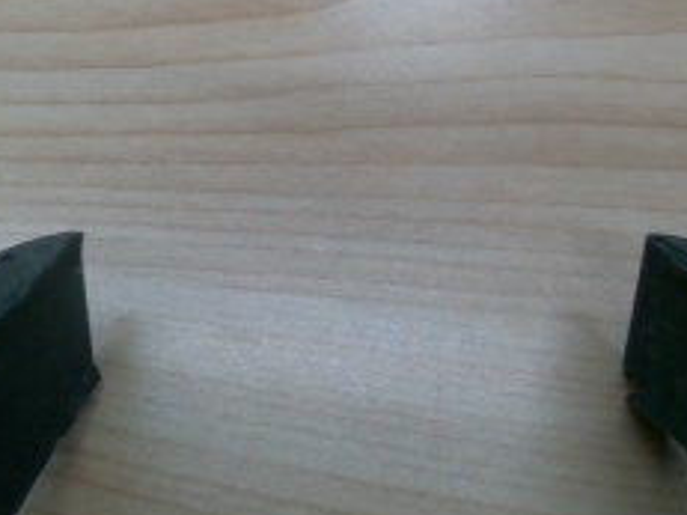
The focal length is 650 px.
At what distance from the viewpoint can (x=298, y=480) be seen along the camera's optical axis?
0.097m

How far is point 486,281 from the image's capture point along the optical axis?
112 mm

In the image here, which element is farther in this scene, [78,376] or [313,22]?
[313,22]

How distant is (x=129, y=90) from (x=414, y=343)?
7.5cm

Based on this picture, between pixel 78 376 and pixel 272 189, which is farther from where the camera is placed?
pixel 272 189

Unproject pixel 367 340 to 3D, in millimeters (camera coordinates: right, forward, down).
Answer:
(4, 107, 13)

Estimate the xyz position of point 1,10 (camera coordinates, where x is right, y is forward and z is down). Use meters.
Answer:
(-0.075, 0.134, -0.054)

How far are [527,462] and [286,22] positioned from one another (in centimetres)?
9.7

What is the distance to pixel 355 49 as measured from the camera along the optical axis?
13.3 cm

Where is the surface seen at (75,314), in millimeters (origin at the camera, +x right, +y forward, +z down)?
(-35, 82, 7)

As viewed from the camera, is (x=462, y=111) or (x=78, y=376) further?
(x=462, y=111)

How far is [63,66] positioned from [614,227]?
112 mm

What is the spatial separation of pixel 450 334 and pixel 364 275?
1.7cm

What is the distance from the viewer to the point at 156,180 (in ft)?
0.387

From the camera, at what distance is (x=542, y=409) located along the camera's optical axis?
104 mm

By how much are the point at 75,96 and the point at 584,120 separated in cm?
10.1

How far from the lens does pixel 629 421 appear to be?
0.104 metres

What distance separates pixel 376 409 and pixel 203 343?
3.0 cm

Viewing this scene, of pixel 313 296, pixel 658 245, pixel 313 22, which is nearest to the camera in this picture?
pixel 658 245

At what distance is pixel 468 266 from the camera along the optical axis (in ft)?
0.372

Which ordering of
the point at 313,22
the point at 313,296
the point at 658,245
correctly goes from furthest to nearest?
the point at 313,22 > the point at 313,296 > the point at 658,245

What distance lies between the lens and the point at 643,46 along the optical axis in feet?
0.450

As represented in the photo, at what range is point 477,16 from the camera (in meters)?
0.139
